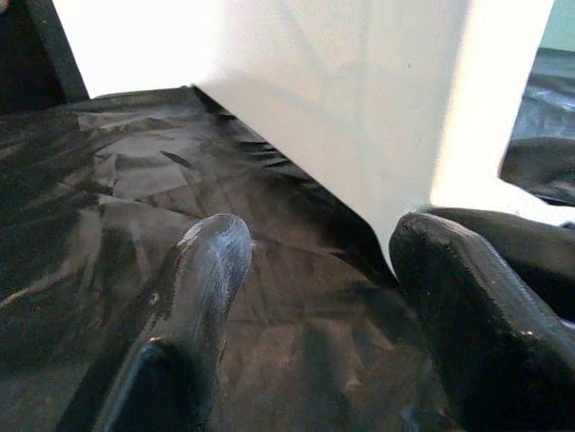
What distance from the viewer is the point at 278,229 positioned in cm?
24.7

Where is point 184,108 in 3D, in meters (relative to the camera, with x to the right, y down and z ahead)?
(-0.142, -0.142, 0.474)

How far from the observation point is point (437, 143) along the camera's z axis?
5.92 inches

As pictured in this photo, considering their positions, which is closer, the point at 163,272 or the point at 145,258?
the point at 163,272

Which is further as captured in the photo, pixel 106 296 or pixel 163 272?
pixel 106 296

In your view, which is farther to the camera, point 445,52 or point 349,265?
point 349,265

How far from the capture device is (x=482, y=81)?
138mm

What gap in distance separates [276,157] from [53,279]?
0.203m

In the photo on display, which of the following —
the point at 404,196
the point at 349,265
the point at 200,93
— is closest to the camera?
the point at 404,196

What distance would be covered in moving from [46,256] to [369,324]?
204 millimetres

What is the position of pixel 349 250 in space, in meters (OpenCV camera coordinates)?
(0.034, 0.021, 0.228)

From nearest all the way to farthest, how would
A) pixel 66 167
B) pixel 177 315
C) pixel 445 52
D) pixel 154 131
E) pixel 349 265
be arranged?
1. pixel 177 315
2. pixel 445 52
3. pixel 349 265
4. pixel 66 167
5. pixel 154 131

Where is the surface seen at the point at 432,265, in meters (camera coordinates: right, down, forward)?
(0.031, 0.010, 0.081)

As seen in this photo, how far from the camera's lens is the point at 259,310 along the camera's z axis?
0.190 m

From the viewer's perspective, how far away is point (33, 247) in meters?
0.239

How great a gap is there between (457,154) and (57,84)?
584 mm

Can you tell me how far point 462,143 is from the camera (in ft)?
0.493

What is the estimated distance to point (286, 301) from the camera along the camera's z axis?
19.1 centimetres

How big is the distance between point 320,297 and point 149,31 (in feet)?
1.660

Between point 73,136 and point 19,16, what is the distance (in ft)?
0.773

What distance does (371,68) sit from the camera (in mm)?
176

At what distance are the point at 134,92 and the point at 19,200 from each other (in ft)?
0.958

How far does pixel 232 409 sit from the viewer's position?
0.502ft
